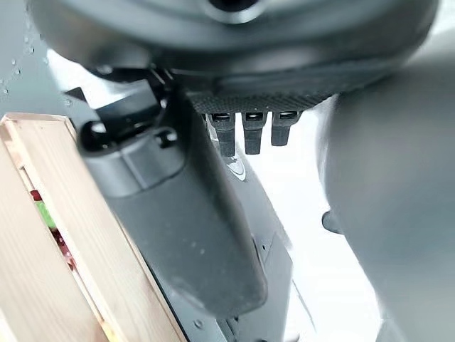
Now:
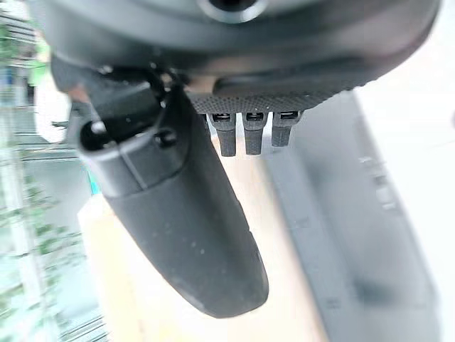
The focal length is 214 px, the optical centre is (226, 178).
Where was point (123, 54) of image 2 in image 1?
on the gripper
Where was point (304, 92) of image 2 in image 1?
on the gripper
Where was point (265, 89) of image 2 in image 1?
on the gripper
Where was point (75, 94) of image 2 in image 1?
on the gripper
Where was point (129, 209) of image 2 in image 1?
on the gripper
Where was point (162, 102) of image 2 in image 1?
on the gripper
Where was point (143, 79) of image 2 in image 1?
on the gripper
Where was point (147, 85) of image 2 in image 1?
on the gripper
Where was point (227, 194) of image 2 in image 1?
on the gripper
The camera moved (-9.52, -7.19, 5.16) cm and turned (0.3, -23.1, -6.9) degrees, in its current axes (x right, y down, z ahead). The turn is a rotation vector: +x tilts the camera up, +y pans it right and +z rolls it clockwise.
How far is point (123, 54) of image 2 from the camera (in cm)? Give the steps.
Match in image 1: it moves with the camera, so can't triangulate
Depth by eye: about 4.5 cm
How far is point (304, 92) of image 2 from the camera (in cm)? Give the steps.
Match in image 1: it moves with the camera, so can't triangulate
Depth by eye: about 6.5 cm
